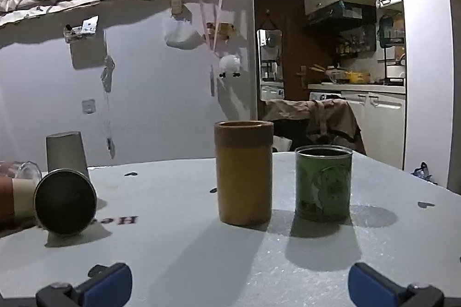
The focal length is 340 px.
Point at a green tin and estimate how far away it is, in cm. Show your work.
Location: (324, 167)
Endpoints: (296, 183), (350, 183)
Apparent size = 350 - 296 = 54 px
Actual size ~ 6.8 cm
Distance from the camera = focal length * actual size / apparent size = 340 * 6.8 / 54 = 42.8 cm
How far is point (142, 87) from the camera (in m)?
1.292
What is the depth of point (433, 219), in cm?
39.6
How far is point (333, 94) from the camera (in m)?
2.961
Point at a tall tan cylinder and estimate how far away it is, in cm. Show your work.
Location: (241, 142)
Endpoints: (216, 173), (272, 173)
Apparent size = 272 - 216 = 56 px
Actual size ~ 6.7 cm
Distance from the camera = focal length * actual size / apparent size = 340 * 6.7 / 56 = 40.7 cm
